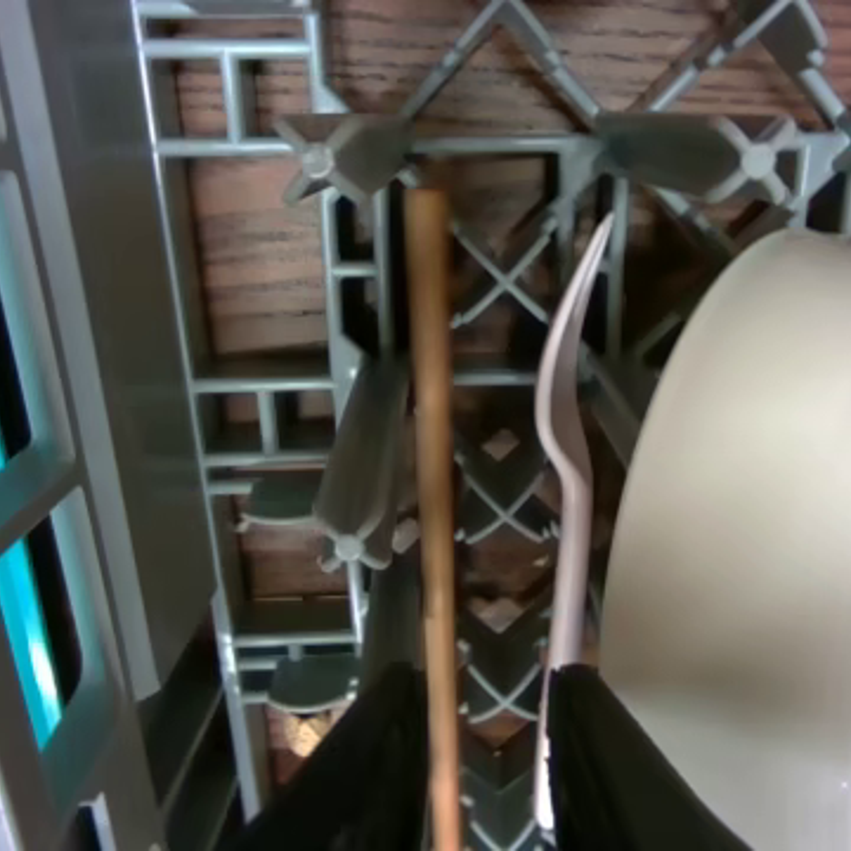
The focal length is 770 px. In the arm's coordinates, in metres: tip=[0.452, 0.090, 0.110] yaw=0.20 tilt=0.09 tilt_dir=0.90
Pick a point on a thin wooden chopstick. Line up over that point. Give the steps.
Thin wooden chopstick: pixel (426, 199)
Going straight down, the gripper lands at: (459, 432)
Offset right in the picture ≈ -0.007 m
Offset up in the picture ≈ 0.052 m
Picture right, in the arm's axes = (cos(yaw), sin(yaw)) = (cos(0.20), sin(0.20)) = (0.980, 0.199)
Picture up, in the arm's axes = (-sin(yaw), cos(yaw)) = (-0.199, 0.980)
Move = offset right × picture right + offset up × picture up = -0.007 × (0.980, 0.199) + 0.052 × (-0.199, 0.980) = (-0.017, 0.050) m
Target = tip + move = (0.452, 0.090) + (-0.017, 0.050) = (0.435, 0.140) m
Distance to move = √((-0.017)² + 0.050²) = 0.053 m
Lined up to begin with (within 0.02 m)? 0.053 ≥ 0.02, so no
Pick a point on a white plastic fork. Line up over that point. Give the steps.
White plastic fork: pixel (573, 457)
Going straight down, the gripper lands at: (459, 432)
Offset right in the picture ≈ 0.024 m
Offset up in the picture ≈ -0.001 m
Picture right, in the arm's axes = (cos(yaw), sin(yaw)) = (cos(0.20), sin(0.20)) = (0.980, 0.199)
Picture up, in the arm's axes = (-sin(yaw), cos(yaw)) = (-0.199, 0.980)
Move = offset right × picture right + offset up × picture up = 0.024 × (0.980, 0.199) + (-0.001) × (-0.199, 0.980) = (0.024, 0.004) m
Target = tip + move = (0.452, 0.090) + (0.024, 0.004) = (0.476, 0.094) m
Distance to move = √(0.024² + 0.004²) = 0.024 m
Lined up to begin with (within 0.02 m)? 0.024 ≥ 0.02, so no
